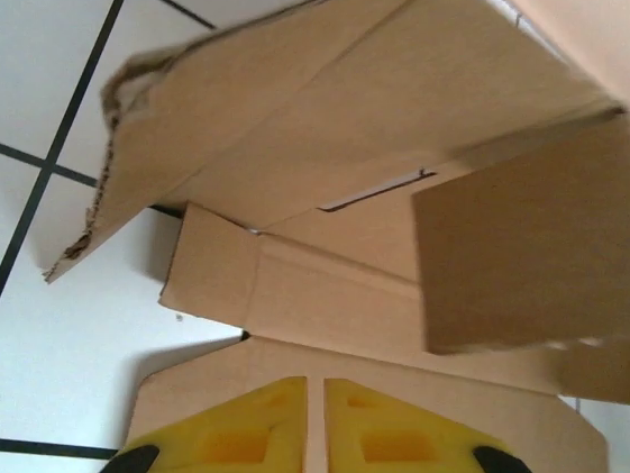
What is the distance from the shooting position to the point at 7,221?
6.36 inches

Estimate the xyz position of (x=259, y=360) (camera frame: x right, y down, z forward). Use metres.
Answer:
(-0.026, 0.058, 0.208)

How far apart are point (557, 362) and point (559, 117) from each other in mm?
298

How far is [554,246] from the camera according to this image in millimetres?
88

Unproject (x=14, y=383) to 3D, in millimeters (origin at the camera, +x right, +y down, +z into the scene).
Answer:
(-106, 52, 154)

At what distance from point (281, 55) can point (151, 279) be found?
0.137 metres

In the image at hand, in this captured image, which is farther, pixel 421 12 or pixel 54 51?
pixel 54 51

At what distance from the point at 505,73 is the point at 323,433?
188mm

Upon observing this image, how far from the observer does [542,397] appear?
1.083 feet

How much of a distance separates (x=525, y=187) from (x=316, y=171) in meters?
0.064

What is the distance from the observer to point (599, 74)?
0.505 metres

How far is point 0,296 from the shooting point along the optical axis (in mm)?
156

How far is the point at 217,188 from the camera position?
0.170m

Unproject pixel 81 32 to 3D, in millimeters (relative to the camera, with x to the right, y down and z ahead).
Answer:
(-101, -88, 189)

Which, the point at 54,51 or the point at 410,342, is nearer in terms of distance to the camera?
the point at 54,51

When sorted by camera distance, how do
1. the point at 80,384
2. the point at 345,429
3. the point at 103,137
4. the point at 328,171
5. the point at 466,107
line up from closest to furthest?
the point at 345,429 → the point at 466,107 → the point at 328,171 → the point at 80,384 → the point at 103,137

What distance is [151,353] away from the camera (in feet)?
0.597

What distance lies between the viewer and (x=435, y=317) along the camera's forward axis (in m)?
0.099

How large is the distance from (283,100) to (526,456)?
31.7cm

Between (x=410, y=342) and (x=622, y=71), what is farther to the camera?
(x=622, y=71)

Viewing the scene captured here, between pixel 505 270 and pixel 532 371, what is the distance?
0.909 ft

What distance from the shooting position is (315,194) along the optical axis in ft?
0.535

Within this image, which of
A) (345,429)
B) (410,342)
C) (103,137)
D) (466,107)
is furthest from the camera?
(410,342)
